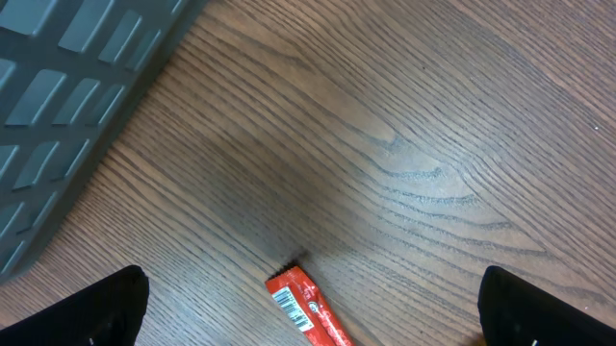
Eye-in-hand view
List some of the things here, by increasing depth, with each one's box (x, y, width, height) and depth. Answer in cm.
gray plastic basket: [0, 0, 206, 283]; 13.7 cm
red packet: [266, 266, 87, 80]; 21.8 cm

